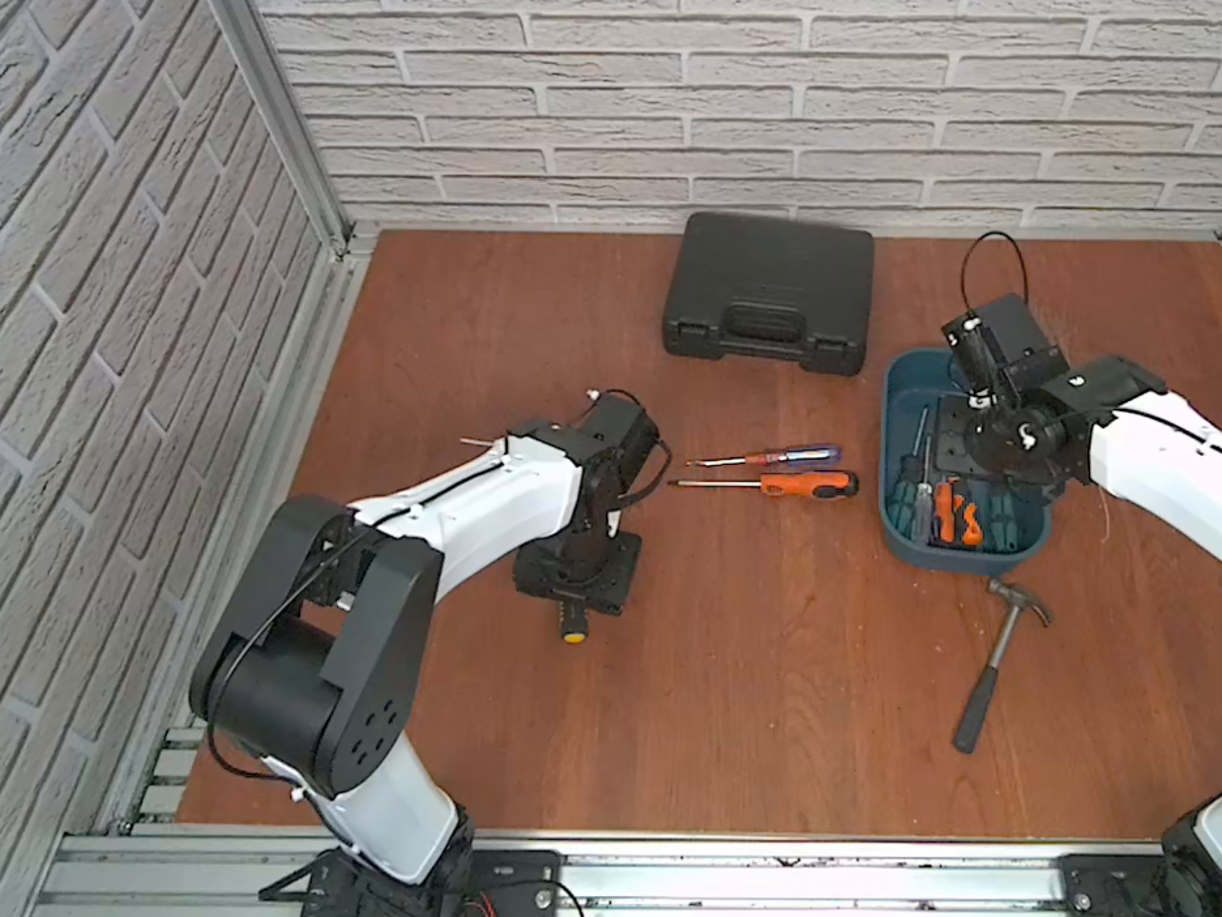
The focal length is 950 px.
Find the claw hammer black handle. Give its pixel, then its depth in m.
(970, 728), 0.844 m
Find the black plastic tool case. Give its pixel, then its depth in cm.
(721, 261), 116.4 cm
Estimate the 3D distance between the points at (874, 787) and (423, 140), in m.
0.878
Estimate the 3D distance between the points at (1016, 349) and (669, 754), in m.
0.469
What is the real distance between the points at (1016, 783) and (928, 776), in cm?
7.5
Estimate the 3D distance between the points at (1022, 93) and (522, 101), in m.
0.589
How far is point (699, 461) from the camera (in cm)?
101.0
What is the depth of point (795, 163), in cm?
119.4
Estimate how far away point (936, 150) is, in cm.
117.9
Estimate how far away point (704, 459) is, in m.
1.019
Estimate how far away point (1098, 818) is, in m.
0.806
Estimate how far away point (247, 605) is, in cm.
48.2
